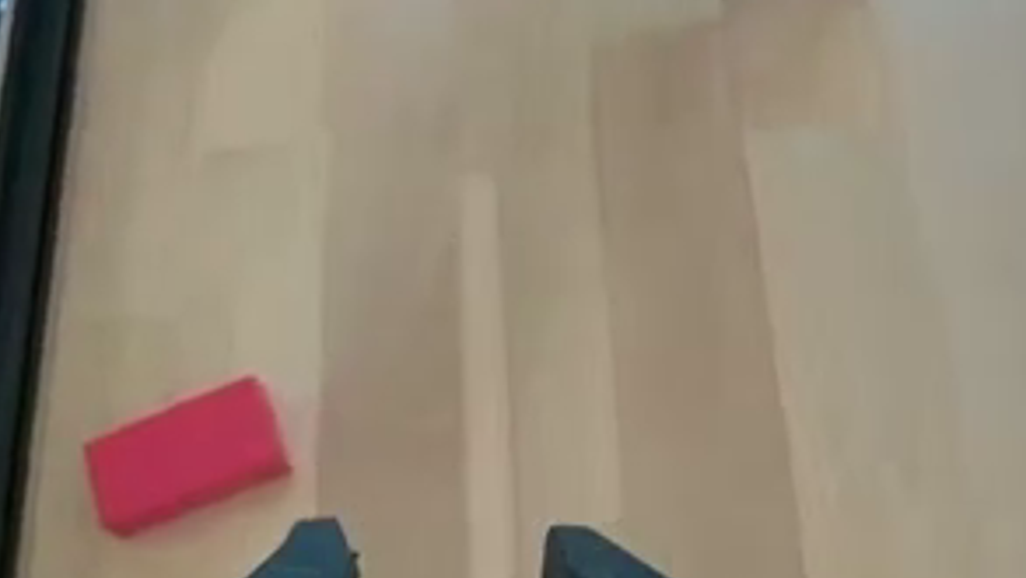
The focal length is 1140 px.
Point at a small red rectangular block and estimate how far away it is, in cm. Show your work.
Location: (190, 453)
Opposite edges: (94, 492), (273, 422)
Size in the image = √((273 − 94)² + (492 − 422)²) = 192 px
Actual size ≈ 6.1 cm
Depth = focal length × actual size ÷ size in the image = 1140 × 6.1 ÷ 192 = 36.2 cm
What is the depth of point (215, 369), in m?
0.381
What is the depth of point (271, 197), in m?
0.403
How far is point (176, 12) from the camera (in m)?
0.446
